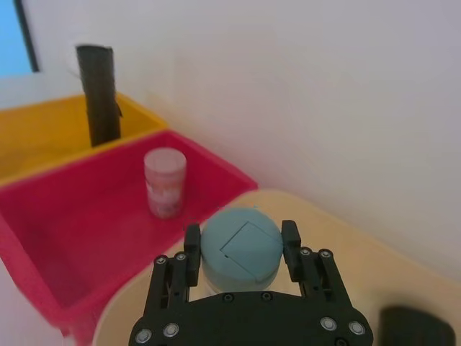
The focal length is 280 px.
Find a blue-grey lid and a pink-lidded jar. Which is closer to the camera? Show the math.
Blue-grey lid: pixel (242, 248), depth ≈ 16.4 cm
Pink-lidded jar: pixel (163, 162), depth ≈ 33.1 cm
Comparison: 16.4 < 33.1
Closer to the camera: blue-grey lid
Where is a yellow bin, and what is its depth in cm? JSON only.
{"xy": [44, 136], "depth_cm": 45.1}
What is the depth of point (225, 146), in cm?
44.6
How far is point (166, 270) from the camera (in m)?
0.145
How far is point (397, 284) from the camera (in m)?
0.278
